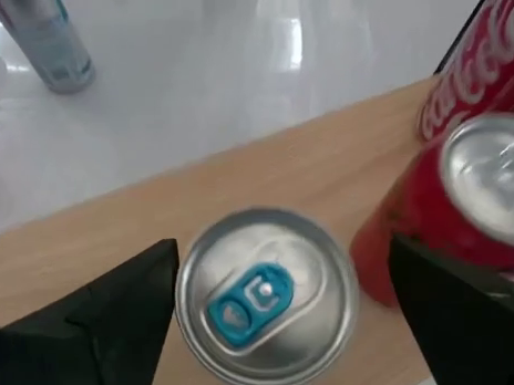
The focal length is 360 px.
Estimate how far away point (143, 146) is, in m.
0.34
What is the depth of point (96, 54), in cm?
38.8
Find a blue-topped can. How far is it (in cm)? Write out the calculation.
Location: (267, 288)
Edges: (186, 260), (347, 341)
Size in the image = sqrt((347 - 186)^2 + (341 - 260)^2) = 180 px
True size: about 5.0 cm
Depth = focal length * true size / size in the image = 360 * 5.0 / 180 = 10.0 cm
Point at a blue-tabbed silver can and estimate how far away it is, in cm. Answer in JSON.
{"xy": [33, 18], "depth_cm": 28.9}
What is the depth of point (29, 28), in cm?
29.5
